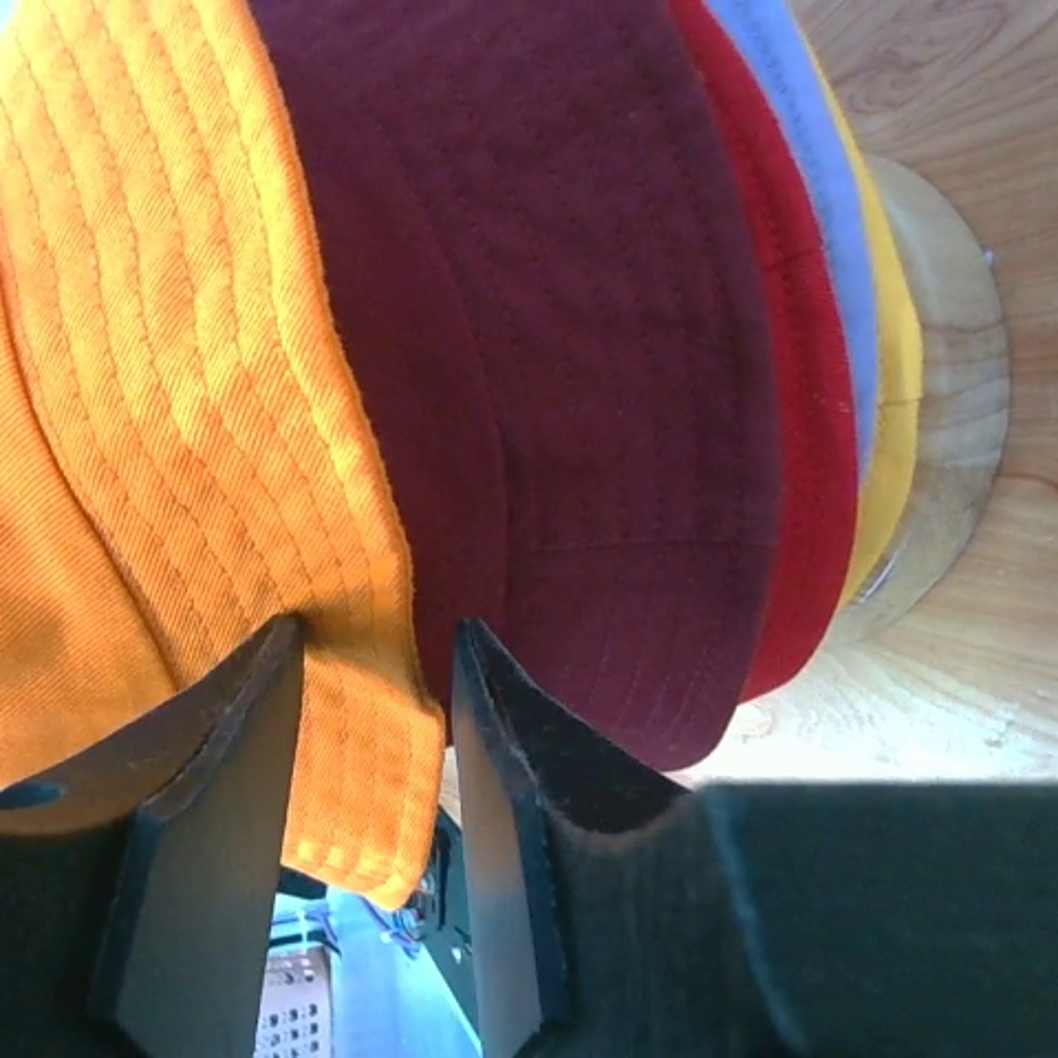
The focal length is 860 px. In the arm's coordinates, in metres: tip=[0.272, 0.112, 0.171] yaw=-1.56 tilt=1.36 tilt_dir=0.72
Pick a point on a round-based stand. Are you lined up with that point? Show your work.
Round-based stand: at (944, 258)
Going straight down, the gripper lands at: (627, 622)
Offset right in the picture ~ -0.018 m, ignoring height (the point only appears right of the landing spot because of the viewpoint)
Offset up in the picture ~ 0.083 m
Picture right, in the arm's axes = (cos(yaw), sin(yaw)) = (cos(-1.56), sin(-1.56)) = (0.011, -1.000)
Picture up, in the arm's axes = (-sin(yaw), cos(yaw)) = (1.000, 0.011)
Move = offset right * picture right + offset up * picture up = -0.018 * (0.011, -1.000) + 0.083 * (1.000, 0.011) = (0.083, 0.019) m
Target = tip + move = (0.272, 0.112) + (0.083, 0.019) = (0.355, 0.131) m
Distance to move = sqrt(0.083**2 + 0.019**2) = 0.085 m
Lined up (within 0.02 m)? 0.085 >= 0.02, so no
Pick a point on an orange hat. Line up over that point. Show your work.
Orange hat: at (45, 439)
Going straight down, the gripper lands at: (627, 622)
Offset right in the picture ~ -0.011 m
Offset up in the picture ~ 0.033 m
Picture right, in the arm's axes = (cos(yaw), sin(yaw)) = (cos(-1.56), sin(-1.56)) = (0.011, -1.000)
Picture up, in the arm's axes = (-sin(yaw), cos(yaw)) = (1.000, 0.011)
Move = offset right * picture right + offset up * picture up = -0.011 * (0.011, -1.000) + 0.033 * (1.000, 0.011) = (0.033, 0.011) m
Target = tip + move = (0.272, 0.112) + (0.033, 0.011) = (0.305, 0.123) m
Distance to move = sqrt(0.033**2 + 0.011**2) = 0.035 m
Lined up to begin with (within 0.02 m)? 0.035 >= 0.02, so no
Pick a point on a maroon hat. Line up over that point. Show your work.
Maroon hat: at (547, 307)
Going straight down, the gripper lands at: (627, 622)
Offset right in the picture ~ 0.006 m, ignoring height (the point only appears left of the landing spot because of the viewpoint)
Offset up in the picture ~ 0.057 m
Picture right, in the arm's axes = (cos(yaw), sin(yaw)) = (cos(-1.56), sin(-1.56)) = (0.011, -1.000)
Picture up, in the arm's axes = (-sin(yaw), cos(yaw)) = (1.000, 0.011)
Move = offset right * picture right + offset up * picture up = 0.006 * (0.011, -1.000) + 0.057 * (1.000, 0.011) = (0.057, -0.005) m
Target = tip + move = (0.272, 0.112) + (0.057, -0.005) = (0.329, 0.107) m
Distance to move = sqrt(0.057**2 + (-0.005)**2) = 0.057 m
Lined up to begin with (within 0.02 m)? 0.057 >= 0.02, so no
